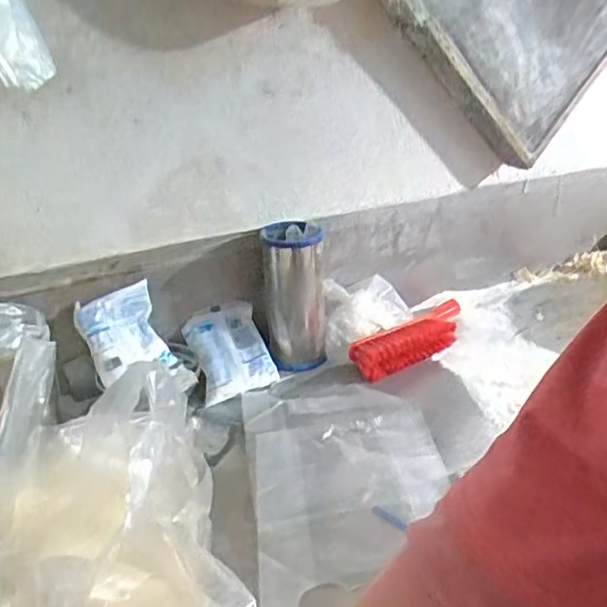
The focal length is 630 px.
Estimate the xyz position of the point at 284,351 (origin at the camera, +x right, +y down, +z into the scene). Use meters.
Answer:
(-0.032, 0.082, 1.074)

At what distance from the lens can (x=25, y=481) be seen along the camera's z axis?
0.580 m

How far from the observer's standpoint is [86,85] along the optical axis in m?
0.784

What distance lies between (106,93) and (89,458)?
49.5 cm

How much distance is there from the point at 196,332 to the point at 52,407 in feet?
0.828

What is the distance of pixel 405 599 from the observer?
0.307m

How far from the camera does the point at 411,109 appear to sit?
114.8cm

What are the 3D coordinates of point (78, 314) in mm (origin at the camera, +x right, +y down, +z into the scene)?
(-318, 16, 897)

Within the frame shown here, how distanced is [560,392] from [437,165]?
3.351 ft

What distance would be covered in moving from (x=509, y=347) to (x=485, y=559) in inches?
33.19

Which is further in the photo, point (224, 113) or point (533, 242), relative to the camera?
point (533, 242)

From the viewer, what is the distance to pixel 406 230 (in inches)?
46.60

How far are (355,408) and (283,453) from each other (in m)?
0.138

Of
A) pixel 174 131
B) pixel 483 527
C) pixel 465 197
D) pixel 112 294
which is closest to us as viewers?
pixel 483 527

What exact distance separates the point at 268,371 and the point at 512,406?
1.192ft

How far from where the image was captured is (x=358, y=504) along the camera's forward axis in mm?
709

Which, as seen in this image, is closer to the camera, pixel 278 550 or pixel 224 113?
pixel 278 550

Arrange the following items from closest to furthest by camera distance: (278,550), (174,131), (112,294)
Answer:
(278,550) < (112,294) < (174,131)

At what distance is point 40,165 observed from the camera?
2.788ft

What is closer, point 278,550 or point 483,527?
point 483,527

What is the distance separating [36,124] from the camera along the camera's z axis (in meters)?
0.784

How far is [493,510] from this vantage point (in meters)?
0.289

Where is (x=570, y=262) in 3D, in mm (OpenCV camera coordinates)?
(571, -87, 1356)
